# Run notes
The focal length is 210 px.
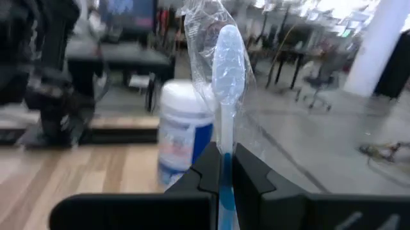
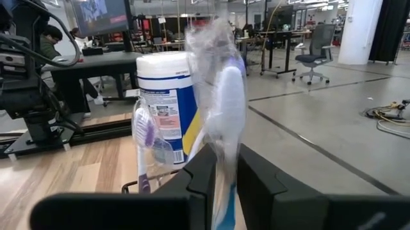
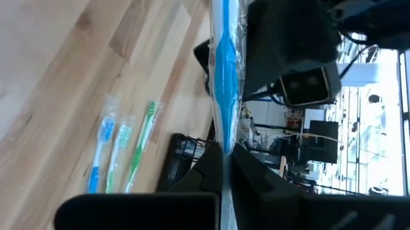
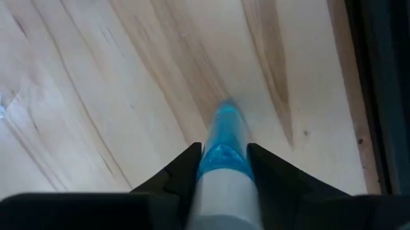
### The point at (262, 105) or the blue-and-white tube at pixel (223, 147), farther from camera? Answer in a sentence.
The farther one is the point at (262, 105).

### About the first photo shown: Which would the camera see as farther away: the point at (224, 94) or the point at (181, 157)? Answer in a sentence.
That's the point at (181, 157).

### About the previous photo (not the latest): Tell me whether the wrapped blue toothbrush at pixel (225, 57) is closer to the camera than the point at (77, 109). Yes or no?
yes

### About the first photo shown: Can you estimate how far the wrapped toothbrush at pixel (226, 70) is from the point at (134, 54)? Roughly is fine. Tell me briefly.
Close to 107 cm.

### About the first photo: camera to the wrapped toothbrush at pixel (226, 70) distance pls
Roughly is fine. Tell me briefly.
Depth: 9 cm.

